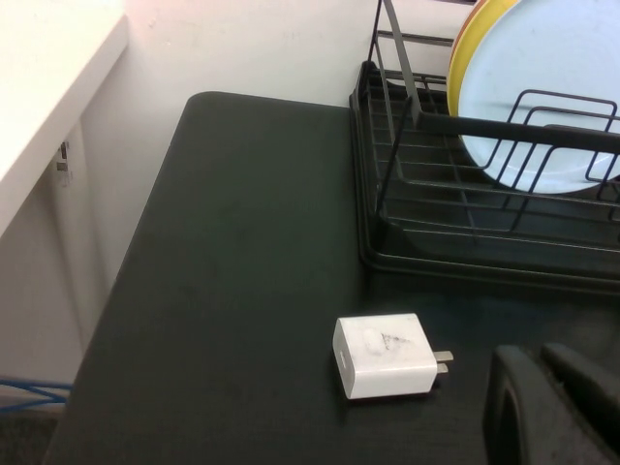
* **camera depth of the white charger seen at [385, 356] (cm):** 35.8
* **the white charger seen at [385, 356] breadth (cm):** 6.1
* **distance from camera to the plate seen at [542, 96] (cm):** 50.5
